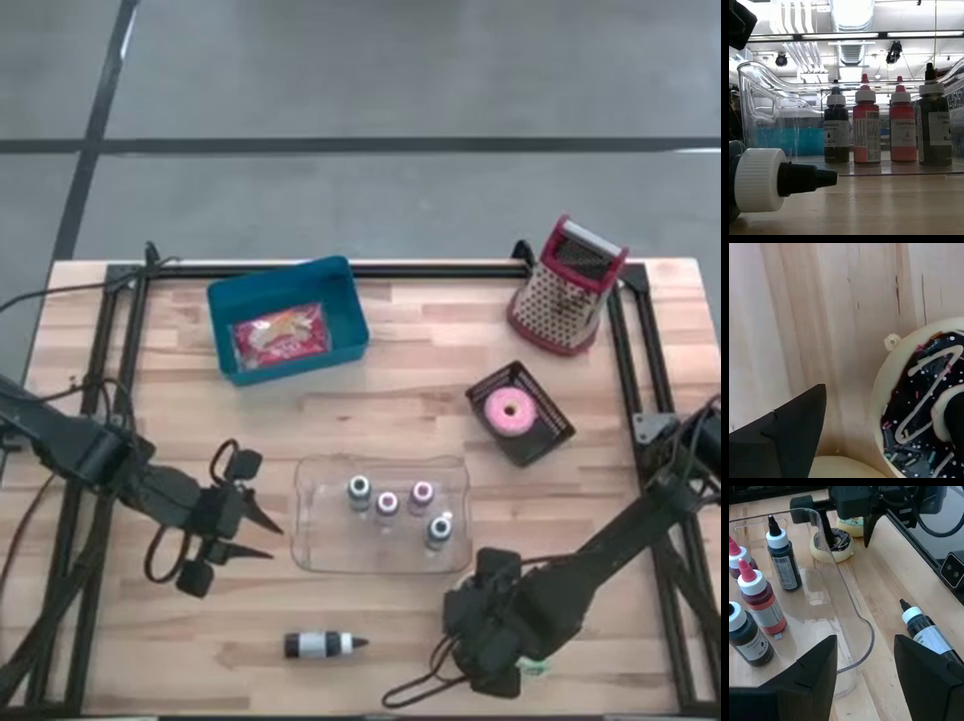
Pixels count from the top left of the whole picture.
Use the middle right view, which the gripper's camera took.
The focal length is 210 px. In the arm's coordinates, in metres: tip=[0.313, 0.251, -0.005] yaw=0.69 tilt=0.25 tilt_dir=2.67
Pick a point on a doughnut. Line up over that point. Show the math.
Doughnut: at (954, 367)
Spot straight below the gripper: (888, 394)
Gap right in the image ≈ 0.024 m
Gap up in the image ≈ 0.019 m
Image right, in the arm's axes = (cos(yaw), sin(yaw)) = (cos(0.69), sin(0.69)) = (0.771, 0.637)
Image up, in the arm's axes = (-sin(yaw), cos(yaw)) = (-0.637, 0.771)
Move = gap right × image right + gap up × image up = 0.024 × (0.771, 0.637) + 0.019 × (-0.637, 0.771) = (0.006, 0.030) m
Goal = tip + move = (0.313, 0.251) + (0.006, 0.030) = (0.319, 0.281) m
Distance to move = √(0.006² + 0.030²) = 0.031 m
Lined up before moving (within 0.02 m)? 0.031 ≥ 0.02, so no
